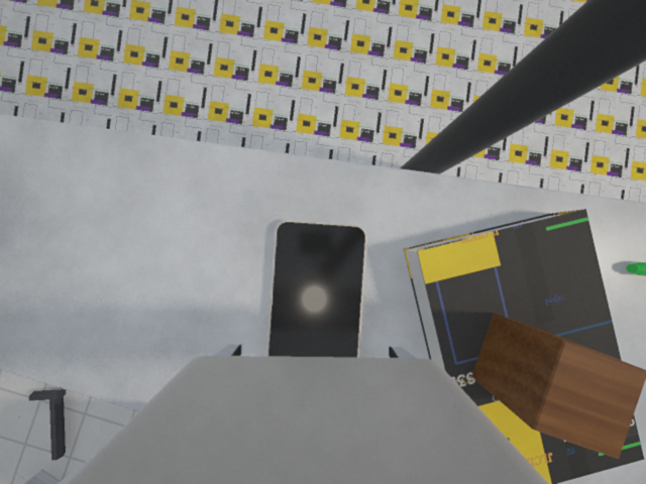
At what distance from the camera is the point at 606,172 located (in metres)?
0.872

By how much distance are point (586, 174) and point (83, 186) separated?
4.534 feet

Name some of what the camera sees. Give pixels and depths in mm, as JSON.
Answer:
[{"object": "phone", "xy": [317, 289], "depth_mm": 187}, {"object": "hex key", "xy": [55, 418], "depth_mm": 182}, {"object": "block", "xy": [559, 385], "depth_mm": 122}, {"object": "book", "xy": [528, 290], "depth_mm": 173}]

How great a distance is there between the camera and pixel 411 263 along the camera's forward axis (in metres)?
0.192

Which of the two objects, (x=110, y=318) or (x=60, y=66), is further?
(x=60, y=66)

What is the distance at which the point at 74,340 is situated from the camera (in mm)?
189

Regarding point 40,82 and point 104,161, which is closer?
point 104,161

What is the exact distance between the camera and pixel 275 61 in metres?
0.836

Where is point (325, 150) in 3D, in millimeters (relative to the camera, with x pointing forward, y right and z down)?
(841, 9, -331)

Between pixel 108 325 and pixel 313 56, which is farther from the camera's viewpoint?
pixel 313 56

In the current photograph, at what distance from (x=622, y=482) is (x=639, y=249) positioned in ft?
0.671

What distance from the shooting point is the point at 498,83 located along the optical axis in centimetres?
36.6

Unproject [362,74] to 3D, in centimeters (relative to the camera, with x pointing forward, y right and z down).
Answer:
(84.6, 14.5, -61.2)

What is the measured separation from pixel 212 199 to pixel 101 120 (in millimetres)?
1009

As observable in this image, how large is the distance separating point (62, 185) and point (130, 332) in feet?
0.435

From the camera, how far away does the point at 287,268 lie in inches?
7.34

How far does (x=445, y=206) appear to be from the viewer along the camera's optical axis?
19.9 centimetres

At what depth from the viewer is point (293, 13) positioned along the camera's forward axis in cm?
83.9
